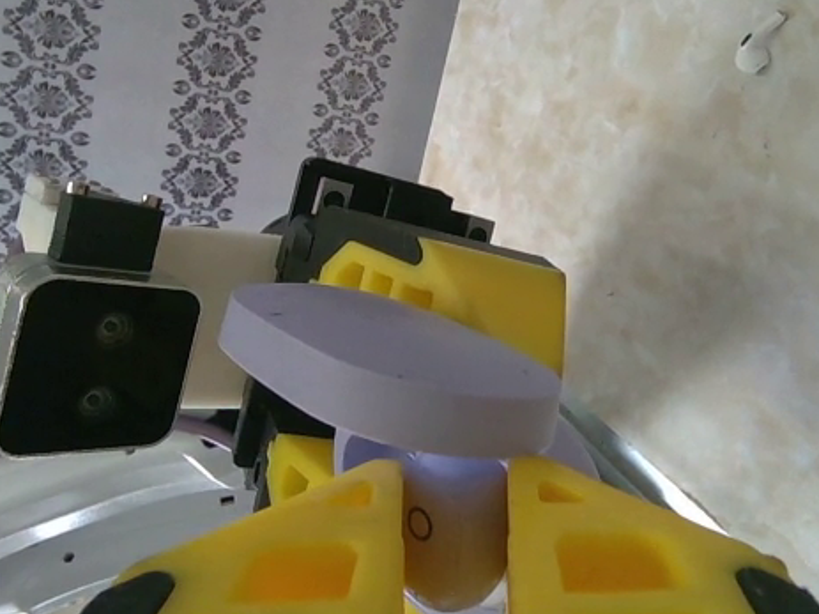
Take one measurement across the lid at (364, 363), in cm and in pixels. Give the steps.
Actual size ≈ 4.9 cm
Opposite edges: (226, 317), (551, 426)
Size in the image = √((551 − 226)² + (426 − 317)²) = 343 px
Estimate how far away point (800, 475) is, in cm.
32.7
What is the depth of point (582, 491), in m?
0.079
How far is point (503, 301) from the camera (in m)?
0.138
